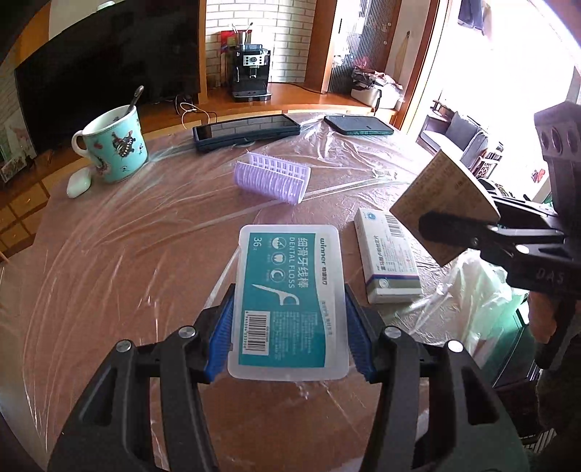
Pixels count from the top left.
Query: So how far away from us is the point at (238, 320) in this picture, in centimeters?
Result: 9.2 cm
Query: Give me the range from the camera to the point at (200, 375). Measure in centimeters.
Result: 6.1 cm
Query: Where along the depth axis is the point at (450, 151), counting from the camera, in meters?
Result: 1.633 m
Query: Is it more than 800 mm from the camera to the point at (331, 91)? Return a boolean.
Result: true
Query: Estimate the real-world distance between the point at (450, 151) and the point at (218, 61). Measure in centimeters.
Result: 214.7 cm
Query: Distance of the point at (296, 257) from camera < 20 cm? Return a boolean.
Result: true
